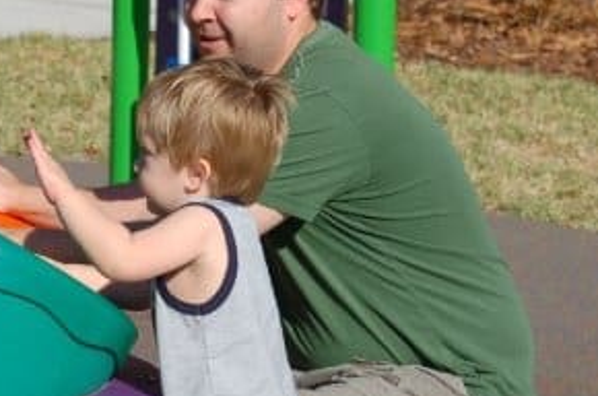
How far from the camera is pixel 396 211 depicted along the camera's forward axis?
150 inches

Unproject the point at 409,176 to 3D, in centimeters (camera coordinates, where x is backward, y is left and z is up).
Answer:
(-379, -19, 4)

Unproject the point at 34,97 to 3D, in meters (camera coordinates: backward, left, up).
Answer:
(-9.17, 1.10, 0.42)

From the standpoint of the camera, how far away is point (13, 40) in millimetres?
10599

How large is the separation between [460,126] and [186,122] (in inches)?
222

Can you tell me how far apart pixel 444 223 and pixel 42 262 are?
95cm

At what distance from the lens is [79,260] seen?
163 inches

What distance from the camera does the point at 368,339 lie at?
12.7ft

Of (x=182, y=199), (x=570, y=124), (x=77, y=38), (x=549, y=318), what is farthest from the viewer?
(x=77, y=38)

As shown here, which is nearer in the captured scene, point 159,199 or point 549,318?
point 159,199

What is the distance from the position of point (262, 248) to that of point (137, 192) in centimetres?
64

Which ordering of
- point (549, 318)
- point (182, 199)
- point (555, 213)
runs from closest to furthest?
point (182, 199)
point (549, 318)
point (555, 213)

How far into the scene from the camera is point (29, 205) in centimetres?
397

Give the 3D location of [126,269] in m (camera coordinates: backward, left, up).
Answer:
(-3.27, 0.25, -0.11)

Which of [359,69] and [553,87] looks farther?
[553,87]

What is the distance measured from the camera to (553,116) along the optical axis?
30.2 ft

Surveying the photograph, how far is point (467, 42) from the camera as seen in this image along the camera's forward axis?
11.1 metres

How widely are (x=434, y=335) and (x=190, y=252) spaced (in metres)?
0.68

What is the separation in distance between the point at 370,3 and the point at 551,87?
5148mm

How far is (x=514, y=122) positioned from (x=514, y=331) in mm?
5157

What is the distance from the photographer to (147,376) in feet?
11.5

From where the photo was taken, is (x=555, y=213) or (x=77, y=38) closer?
(x=555, y=213)

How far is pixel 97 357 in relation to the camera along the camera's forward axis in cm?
328
